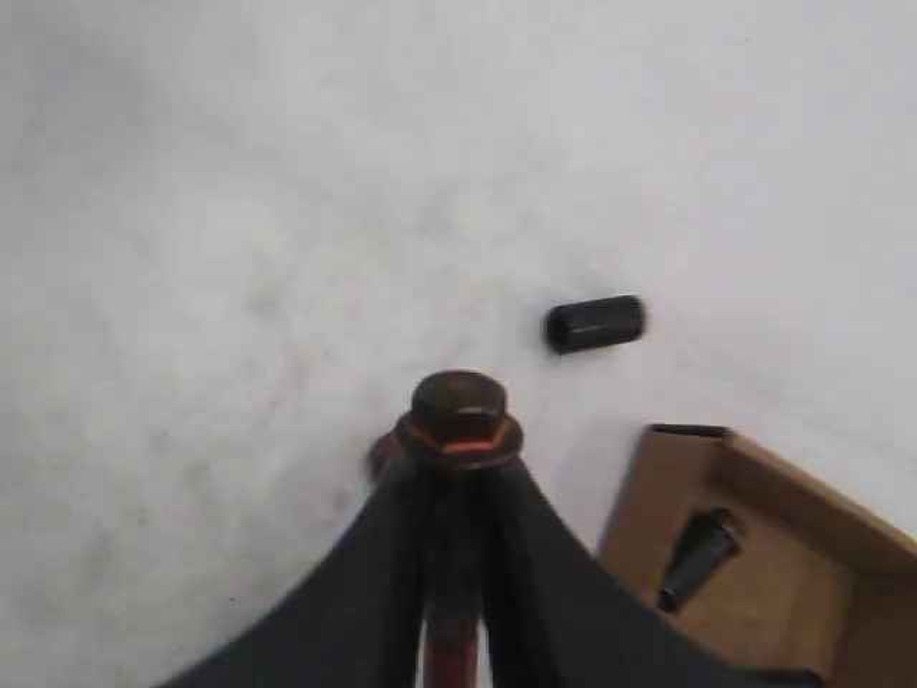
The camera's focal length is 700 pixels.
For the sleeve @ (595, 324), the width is 1.7 centimeters.
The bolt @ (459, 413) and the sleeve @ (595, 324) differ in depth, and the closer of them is the bolt.
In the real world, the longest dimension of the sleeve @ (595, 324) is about 3.7 centimeters.
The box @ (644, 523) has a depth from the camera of 24.7 centimeters.
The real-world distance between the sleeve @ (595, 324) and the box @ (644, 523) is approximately 7.2 centimeters.
